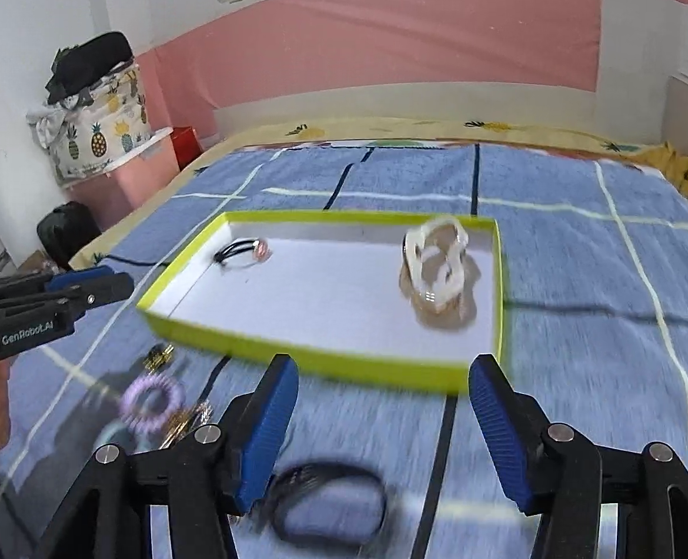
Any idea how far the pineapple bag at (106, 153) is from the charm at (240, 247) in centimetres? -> 122.4 centimeters
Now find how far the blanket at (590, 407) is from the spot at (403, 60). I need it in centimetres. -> 136.2 centimeters
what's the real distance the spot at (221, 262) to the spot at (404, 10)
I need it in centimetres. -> 123.5 centimeters
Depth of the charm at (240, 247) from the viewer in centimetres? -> 36.8 centimeters
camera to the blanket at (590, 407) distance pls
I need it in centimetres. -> 17.3 centimeters
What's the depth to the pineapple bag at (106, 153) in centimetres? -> 113.7 centimeters
